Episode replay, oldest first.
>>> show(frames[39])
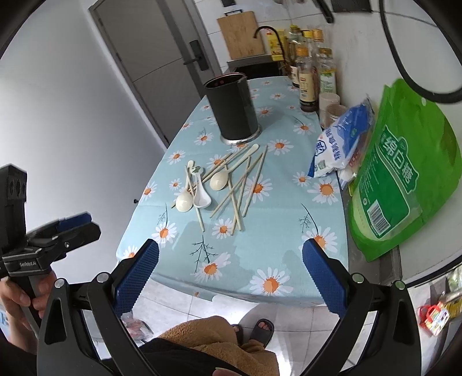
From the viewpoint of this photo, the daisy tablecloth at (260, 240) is 11.1 inches away.
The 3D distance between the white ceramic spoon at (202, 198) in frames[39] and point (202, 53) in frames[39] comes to 50.9 inches.
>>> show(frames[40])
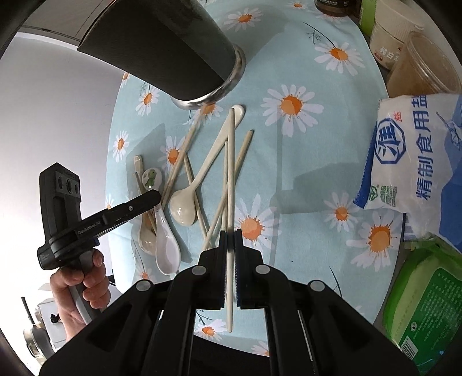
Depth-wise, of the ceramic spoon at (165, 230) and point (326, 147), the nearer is point (326, 147).
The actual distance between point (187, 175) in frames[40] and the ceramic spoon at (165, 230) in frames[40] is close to 3.2 inches.
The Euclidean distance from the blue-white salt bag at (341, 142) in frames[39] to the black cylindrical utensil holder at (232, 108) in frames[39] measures 9.7 inches.
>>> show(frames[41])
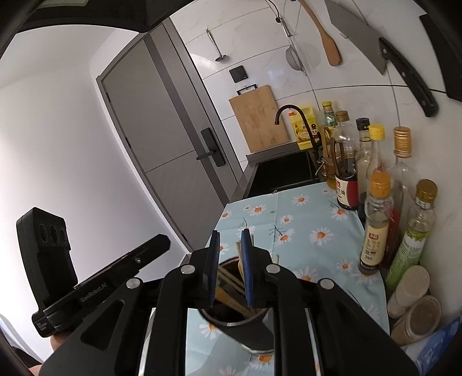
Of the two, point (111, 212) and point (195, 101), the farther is point (111, 212).
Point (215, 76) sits 36.3 inches from the camera.
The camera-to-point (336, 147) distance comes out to 14.7 inches.
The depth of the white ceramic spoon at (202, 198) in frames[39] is 14.7 inches.
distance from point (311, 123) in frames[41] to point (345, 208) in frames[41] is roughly 24.3 inches
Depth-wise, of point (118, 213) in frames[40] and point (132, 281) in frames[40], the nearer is point (118, 213) in frames[40].
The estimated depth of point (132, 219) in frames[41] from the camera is 55.7 inches.
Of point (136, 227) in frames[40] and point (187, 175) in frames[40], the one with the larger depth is point (136, 227) in frames[40].
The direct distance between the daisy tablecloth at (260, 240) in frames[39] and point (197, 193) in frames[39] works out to 6.9 inches.
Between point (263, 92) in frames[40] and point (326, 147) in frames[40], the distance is 3.5 inches.
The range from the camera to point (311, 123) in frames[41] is 33.6 inches.
